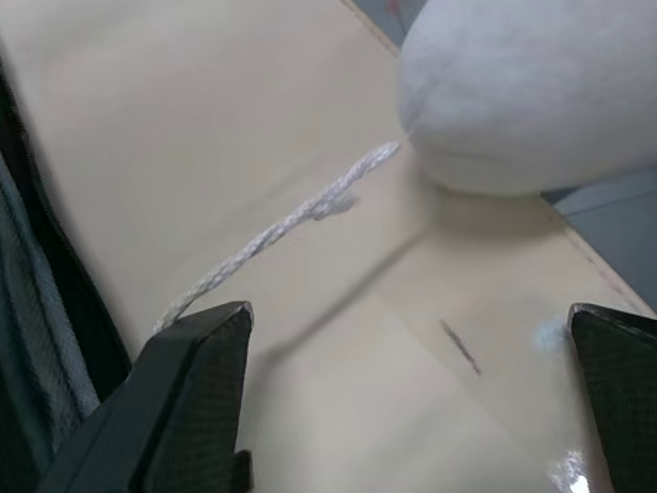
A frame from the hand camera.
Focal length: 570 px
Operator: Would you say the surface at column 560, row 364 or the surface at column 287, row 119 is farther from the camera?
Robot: the surface at column 287, row 119
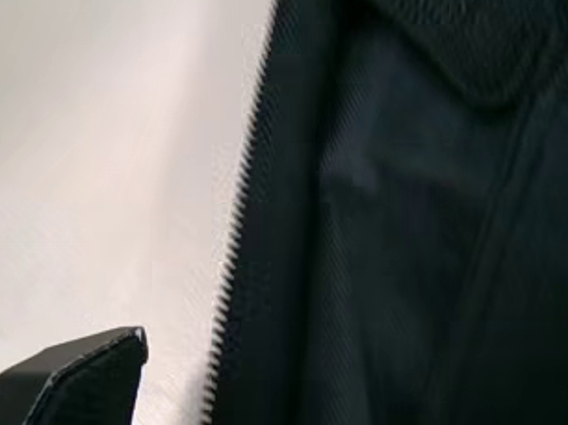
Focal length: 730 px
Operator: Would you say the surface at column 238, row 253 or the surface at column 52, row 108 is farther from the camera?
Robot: the surface at column 52, row 108
